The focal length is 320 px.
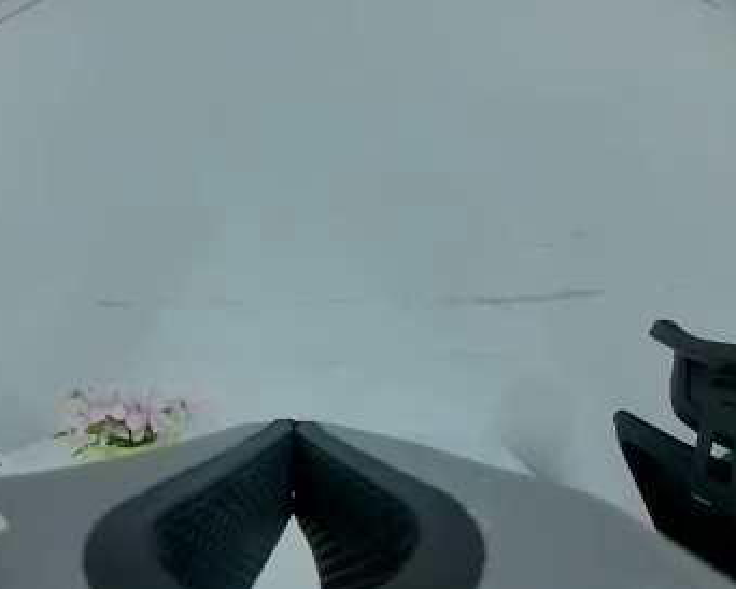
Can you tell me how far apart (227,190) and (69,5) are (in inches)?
36.45

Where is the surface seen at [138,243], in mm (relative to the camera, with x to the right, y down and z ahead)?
(-441, -95, 526)

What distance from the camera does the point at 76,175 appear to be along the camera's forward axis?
51.3 centimetres

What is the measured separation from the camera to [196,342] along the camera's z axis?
0.531m

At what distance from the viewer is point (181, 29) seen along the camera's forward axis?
1.763 ft

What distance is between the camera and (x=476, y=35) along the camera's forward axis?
591mm

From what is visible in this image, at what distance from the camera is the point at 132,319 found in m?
0.521

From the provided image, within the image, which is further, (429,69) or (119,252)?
(429,69)

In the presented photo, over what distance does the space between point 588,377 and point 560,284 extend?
18.5cm

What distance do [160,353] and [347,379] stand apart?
35.1 centimetres

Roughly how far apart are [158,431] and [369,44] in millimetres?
818

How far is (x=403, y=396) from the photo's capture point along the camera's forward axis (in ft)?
1.832

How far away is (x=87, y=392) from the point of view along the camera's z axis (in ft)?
1.194

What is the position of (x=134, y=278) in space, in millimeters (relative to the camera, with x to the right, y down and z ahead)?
(-446, -26, 524)

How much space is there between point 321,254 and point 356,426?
305 millimetres

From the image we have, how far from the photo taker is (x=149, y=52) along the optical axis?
1.739 ft

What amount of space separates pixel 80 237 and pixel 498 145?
876mm

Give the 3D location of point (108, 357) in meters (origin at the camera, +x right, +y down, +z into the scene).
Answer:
(-0.505, 0.138, 0.513)

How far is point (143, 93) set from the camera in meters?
0.529
